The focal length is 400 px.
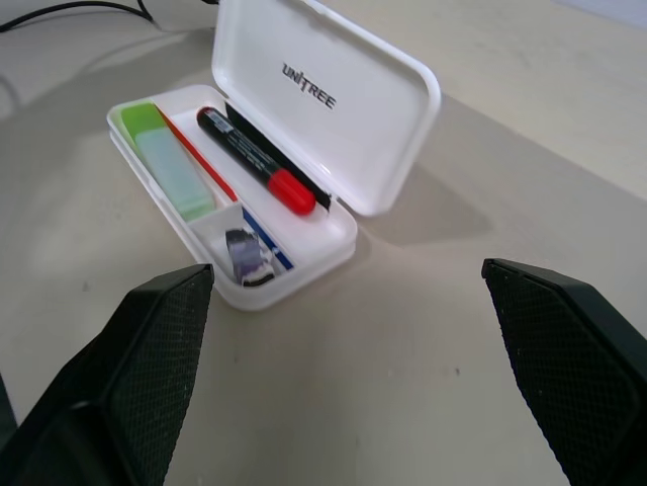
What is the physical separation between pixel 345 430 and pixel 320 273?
0.084 m

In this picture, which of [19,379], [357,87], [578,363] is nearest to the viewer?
[578,363]

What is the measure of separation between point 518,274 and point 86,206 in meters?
0.249

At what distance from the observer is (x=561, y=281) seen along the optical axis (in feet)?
0.251

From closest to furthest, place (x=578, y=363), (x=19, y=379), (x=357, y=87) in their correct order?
(x=578, y=363) → (x=19, y=379) → (x=357, y=87)

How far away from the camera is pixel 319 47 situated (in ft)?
0.761

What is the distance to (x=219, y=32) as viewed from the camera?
0.297 meters

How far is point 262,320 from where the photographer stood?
0.206 meters

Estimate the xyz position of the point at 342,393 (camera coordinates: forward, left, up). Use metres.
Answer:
(0.182, -0.011, -0.069)

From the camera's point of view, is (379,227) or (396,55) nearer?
(396,55)

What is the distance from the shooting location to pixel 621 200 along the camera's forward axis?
0.936 feet

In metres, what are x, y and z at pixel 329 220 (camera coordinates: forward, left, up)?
(0.249, -0.007, 0.014)

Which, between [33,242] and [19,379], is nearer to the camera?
[19,379]

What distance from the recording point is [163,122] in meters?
0.281

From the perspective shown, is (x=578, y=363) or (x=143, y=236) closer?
(x=578, y=363)

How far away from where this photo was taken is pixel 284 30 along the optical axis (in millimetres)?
250

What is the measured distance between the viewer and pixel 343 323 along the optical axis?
0.681ft

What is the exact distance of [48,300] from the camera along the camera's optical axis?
20.2cm

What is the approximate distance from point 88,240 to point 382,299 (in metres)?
0.172

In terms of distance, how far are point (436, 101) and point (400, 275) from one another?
0.096 m

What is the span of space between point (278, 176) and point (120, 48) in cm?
24.3

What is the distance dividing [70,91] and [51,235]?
0.157m

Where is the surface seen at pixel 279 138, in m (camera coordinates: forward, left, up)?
(0.277, 0.027, 0.073)
